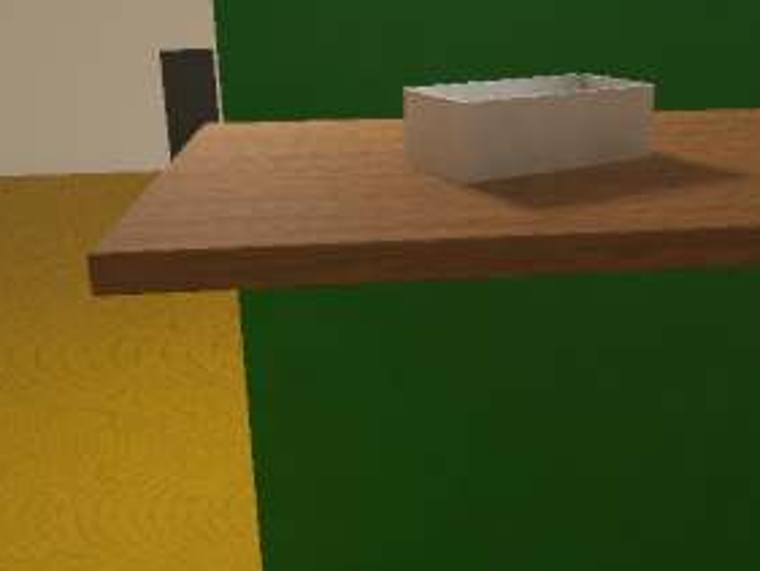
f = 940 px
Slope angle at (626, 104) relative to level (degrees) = 89 degrees
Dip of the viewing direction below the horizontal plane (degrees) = 19 degrees
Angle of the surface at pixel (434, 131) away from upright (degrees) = 0 degrees
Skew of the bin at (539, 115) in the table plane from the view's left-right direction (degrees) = 26 degrees
